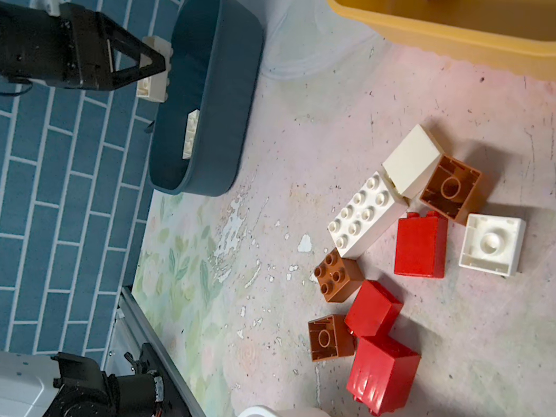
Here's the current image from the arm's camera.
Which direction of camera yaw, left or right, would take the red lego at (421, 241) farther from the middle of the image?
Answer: left
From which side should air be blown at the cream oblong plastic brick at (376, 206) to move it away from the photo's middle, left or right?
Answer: left
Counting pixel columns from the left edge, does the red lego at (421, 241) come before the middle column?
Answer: no
